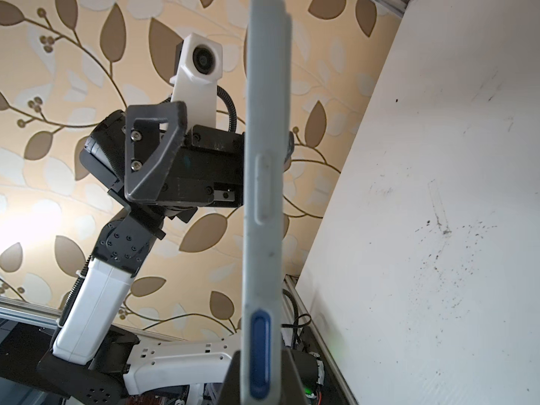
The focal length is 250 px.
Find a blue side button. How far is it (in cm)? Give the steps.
Location: (259, 365)
Edges: (259, 399), (260, 310)
Apparent size = sqrt((260 - 259)^2 + (399 - 310)^2) = 89 px
Real size ≈ 2.2 cm
Depth = focal length * real size / apparent size = 250 * 2.2 / 89 = 6.2 cm
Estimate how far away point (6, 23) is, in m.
0.517
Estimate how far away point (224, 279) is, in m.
0.730
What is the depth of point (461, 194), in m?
0.312
